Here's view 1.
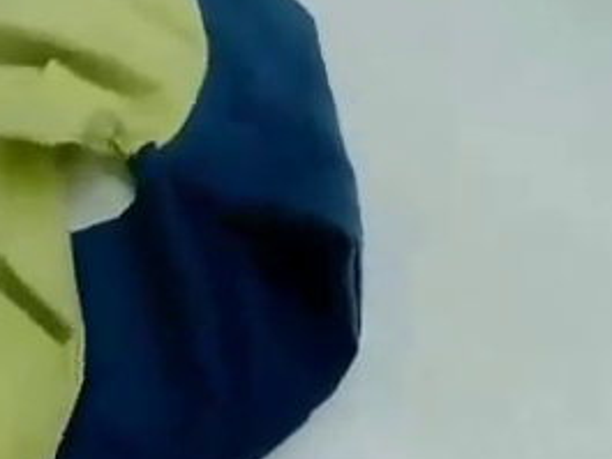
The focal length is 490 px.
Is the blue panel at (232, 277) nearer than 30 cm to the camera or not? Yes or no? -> Yes.
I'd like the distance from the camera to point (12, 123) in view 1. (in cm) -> Roughly 18.1 cm.
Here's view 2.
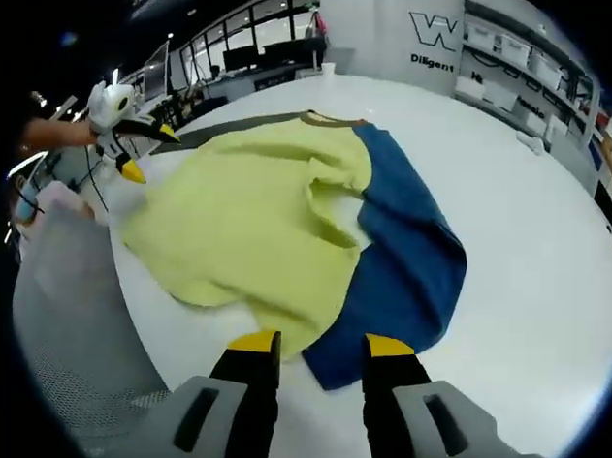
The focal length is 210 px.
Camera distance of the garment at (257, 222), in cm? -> Roughly 20.3 cm.
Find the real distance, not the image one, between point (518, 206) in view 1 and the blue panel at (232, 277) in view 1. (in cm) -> Roughly 14.0 cm.
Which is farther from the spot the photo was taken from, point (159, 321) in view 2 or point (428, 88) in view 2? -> Point (428, 88) in view 2.
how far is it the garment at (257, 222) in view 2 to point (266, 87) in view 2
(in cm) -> Roughly 232.5 cm.
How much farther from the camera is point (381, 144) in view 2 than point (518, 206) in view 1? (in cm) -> 5.9 cm.
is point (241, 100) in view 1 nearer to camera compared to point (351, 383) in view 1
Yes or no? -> No.
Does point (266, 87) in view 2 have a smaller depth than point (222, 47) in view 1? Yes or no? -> No.
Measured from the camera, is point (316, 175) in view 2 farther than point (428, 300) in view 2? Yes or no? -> Yes.
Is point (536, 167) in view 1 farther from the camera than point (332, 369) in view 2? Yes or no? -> Yes.
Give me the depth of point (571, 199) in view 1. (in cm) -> Roughly 22.8 cm.
